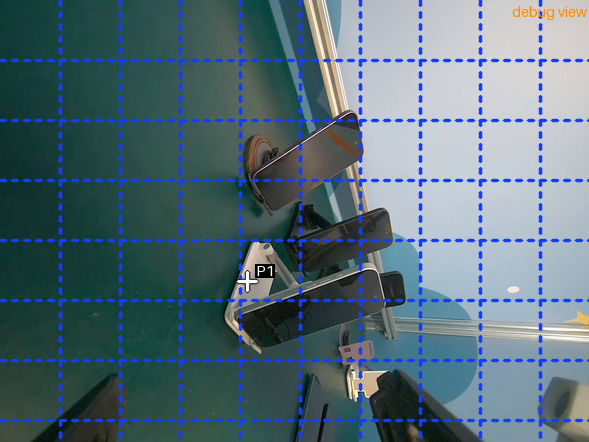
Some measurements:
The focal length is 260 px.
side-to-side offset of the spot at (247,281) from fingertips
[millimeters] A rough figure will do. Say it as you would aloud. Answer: Left: ten millimetres
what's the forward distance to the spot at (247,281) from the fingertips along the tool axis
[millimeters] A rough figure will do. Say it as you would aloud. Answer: One hundred seventy-nine millimetres
